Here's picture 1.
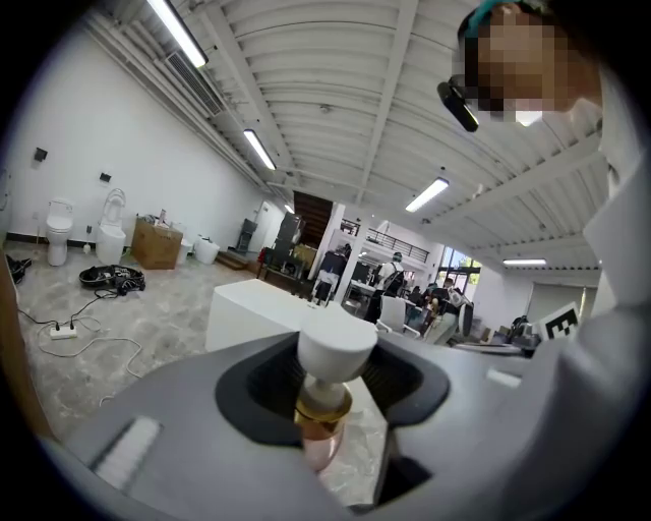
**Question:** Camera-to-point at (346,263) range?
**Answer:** 4.2 m

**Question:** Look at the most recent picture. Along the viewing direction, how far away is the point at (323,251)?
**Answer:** 4.5 m

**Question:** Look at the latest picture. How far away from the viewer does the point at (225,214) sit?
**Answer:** 3.6 m

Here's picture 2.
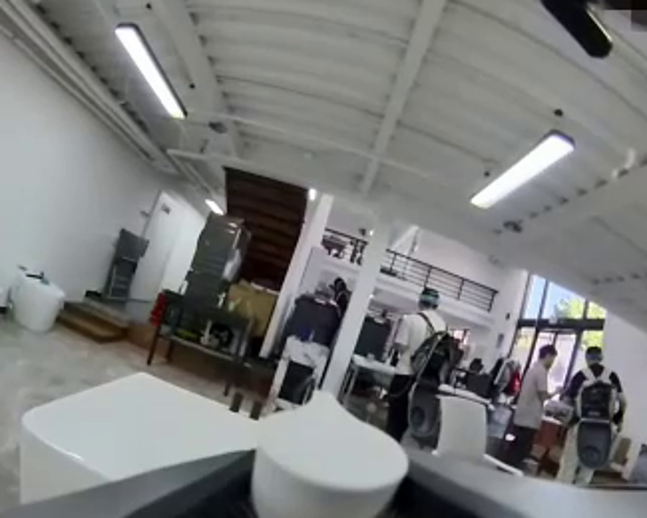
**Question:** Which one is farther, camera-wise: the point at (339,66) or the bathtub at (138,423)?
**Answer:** the point at (339,66)

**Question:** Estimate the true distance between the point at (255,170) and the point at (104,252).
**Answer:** 2.4 m

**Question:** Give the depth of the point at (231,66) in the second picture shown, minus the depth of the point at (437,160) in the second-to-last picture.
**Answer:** 0.8 m

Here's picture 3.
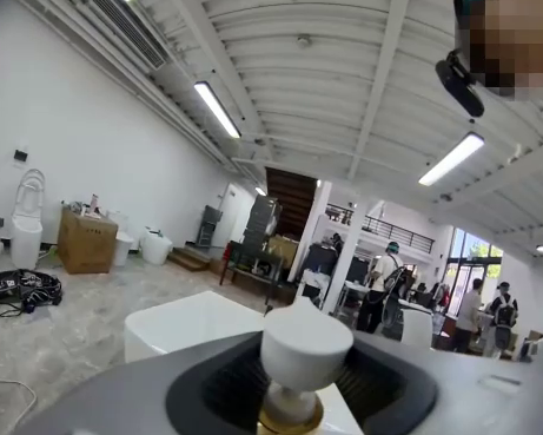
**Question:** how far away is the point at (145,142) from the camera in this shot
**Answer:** 2.7 m

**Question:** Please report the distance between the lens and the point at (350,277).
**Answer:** 3.1 m

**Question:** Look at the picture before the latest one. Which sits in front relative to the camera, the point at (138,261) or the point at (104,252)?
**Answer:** the point at (104,252)

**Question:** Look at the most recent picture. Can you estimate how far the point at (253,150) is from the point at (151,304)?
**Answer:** 3.5 m

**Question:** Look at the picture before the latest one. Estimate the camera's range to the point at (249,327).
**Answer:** 3.0 m

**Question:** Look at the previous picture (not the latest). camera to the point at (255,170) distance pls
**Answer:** 3.7 m

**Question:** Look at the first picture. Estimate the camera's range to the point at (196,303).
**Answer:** 1.5 m

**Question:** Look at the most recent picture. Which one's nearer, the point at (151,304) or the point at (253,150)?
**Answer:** the point at (151,304)

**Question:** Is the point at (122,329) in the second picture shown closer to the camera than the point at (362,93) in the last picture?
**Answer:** no

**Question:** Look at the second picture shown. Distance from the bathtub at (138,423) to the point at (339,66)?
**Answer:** 2.5 m

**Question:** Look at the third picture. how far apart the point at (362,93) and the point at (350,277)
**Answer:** 3.0 m

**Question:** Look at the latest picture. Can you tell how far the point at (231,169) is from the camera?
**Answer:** 4.7 m

